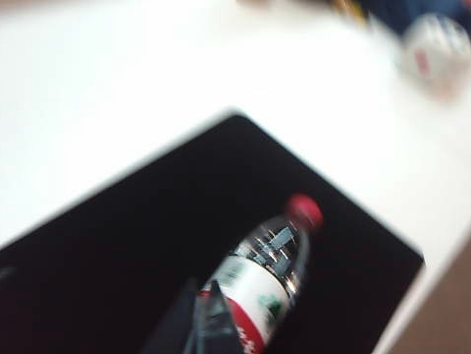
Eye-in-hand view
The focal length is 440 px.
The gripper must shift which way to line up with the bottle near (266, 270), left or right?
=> The bottle near (266, 270)? right.
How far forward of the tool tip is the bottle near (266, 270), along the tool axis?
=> Approximately 7.2 in.
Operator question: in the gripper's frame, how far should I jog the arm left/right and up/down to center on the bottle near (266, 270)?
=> It's 1.0 in right and 7.5 in down in the gripper's frame.
